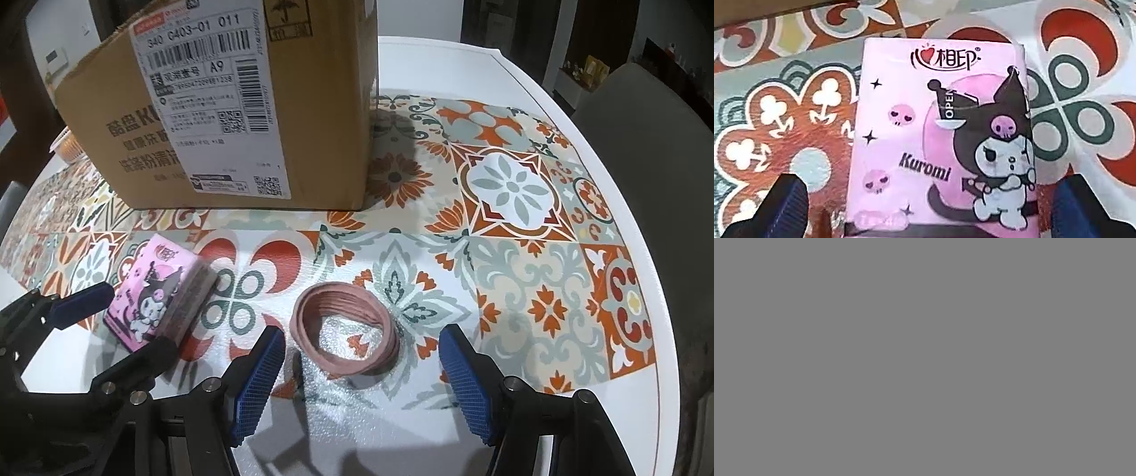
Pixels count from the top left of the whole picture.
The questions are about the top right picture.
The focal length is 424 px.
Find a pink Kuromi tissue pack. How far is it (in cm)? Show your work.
Pixel: (946, 150)
Opposite edges: (851, 156), (1034, 162)
Apparent span = √((1034 − 851)² + (162 − 156)²) = 183 px
True span ≈ 4.9 cm
Distance from the camera = focal length × true span / apparent span = 424 × 4.9 / 183 = 11.4 cm
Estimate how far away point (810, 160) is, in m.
0.14
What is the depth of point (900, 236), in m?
0.10
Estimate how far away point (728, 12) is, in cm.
15.8
